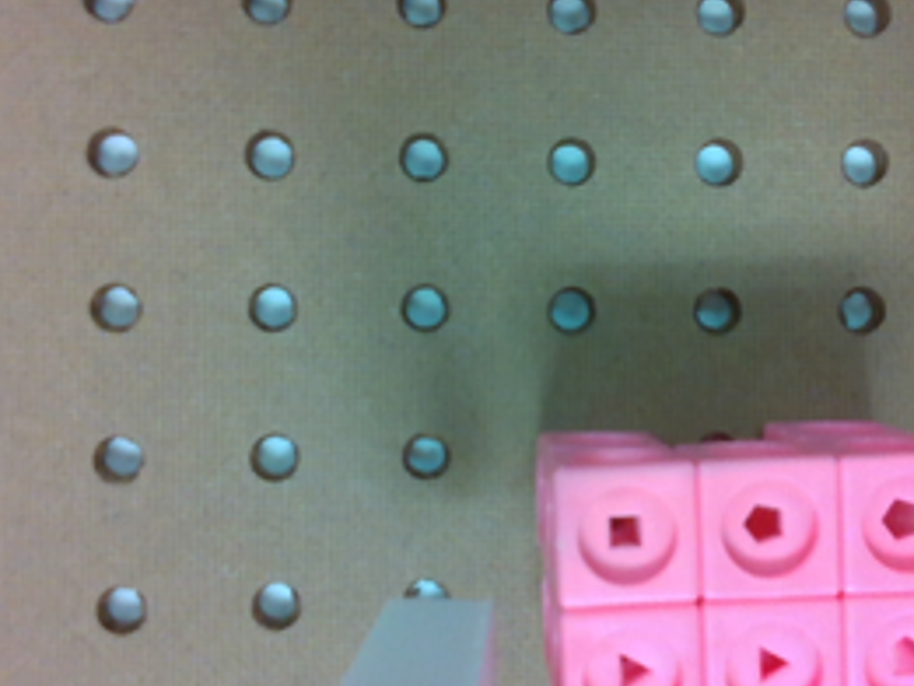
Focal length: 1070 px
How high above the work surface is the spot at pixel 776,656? The spot at pixel 776,656 is 37 millimeters above the work surface.
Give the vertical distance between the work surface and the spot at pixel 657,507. The spot at pixel 657,507 is 38 millimeters above the work surface.
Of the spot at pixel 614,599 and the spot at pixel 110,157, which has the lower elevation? Of the spot at pixel 614,599 and the spot at pixel 110,157, the spot at pixel 110,157 is lower.
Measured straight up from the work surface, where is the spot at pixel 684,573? Relative to the work surface, the height of the spot at pixel 684,573 is 39 millimeters.
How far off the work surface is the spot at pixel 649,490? Measured up from the work surface, the spot at pixel 649,490 is at 39 millimeters.
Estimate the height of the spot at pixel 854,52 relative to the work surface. The spot at pixel 854,52 is 0 millimeters above the work surface.
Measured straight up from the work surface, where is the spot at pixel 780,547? The spot at pixel 780,547 is 38 millimeters above the work surface.
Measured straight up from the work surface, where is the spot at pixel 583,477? Measured up from the work surface, the spot at pixel 583,477 is at 39 millimeters.
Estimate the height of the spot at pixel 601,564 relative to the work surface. The spot at pixel 601,564 is 38 millimeters above the work surface.
